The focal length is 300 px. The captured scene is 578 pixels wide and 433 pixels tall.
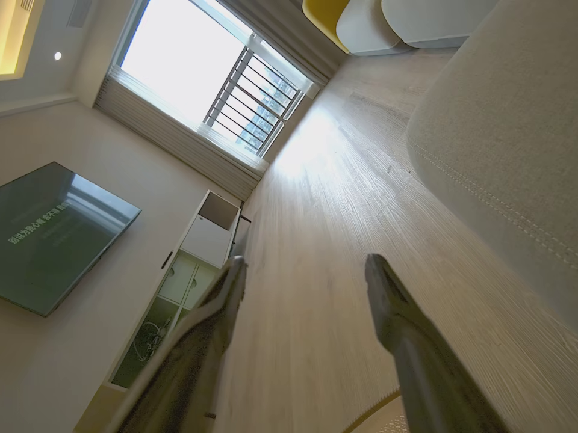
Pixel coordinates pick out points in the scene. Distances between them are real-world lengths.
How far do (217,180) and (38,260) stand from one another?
7.048ft

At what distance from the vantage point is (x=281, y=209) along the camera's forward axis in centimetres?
214.1

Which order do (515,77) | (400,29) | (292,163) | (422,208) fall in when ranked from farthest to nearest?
(292,163)
(400,29)
(422,208)
(515,77)

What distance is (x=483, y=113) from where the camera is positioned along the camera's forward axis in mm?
275

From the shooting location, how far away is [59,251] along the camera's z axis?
168.2 cm

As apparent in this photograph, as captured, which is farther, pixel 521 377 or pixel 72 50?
pixel 72 50

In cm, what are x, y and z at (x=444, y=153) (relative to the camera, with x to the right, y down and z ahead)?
(17.4, -7.0, 32.4)

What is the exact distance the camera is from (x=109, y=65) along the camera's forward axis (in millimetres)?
3003

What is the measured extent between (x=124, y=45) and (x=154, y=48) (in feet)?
0.921

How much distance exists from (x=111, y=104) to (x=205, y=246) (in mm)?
2221

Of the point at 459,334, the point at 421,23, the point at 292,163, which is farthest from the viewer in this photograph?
the point at 292,163

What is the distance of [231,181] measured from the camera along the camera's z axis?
3.582 metres

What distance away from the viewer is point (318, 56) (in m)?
3.043

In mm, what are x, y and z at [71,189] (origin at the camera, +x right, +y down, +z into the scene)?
(-1487, -182, 2076)

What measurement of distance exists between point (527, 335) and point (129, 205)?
2.446 m

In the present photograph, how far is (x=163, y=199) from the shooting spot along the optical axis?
8.899 ft

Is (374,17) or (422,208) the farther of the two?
(374,17)

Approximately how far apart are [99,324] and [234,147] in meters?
2.374

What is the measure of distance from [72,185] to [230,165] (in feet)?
5.421

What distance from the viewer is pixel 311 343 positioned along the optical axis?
0.989 metres

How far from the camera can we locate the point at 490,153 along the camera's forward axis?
0.253 m

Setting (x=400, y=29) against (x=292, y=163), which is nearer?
(x=400, y=29)

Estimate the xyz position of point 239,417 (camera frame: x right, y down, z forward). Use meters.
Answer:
(-0.192, 0.786, 1.157)
